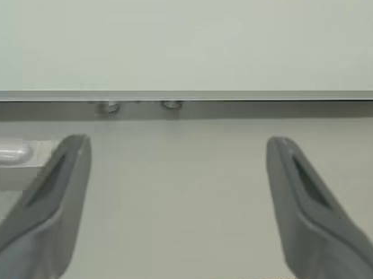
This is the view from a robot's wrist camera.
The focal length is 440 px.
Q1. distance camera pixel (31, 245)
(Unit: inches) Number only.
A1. 3

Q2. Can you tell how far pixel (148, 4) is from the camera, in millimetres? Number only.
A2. 571

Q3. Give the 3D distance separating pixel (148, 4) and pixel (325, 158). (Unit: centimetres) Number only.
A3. 38

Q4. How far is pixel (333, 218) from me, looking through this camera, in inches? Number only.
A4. 3

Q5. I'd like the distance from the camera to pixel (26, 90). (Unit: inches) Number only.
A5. 25

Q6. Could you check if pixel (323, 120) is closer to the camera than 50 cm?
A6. No.

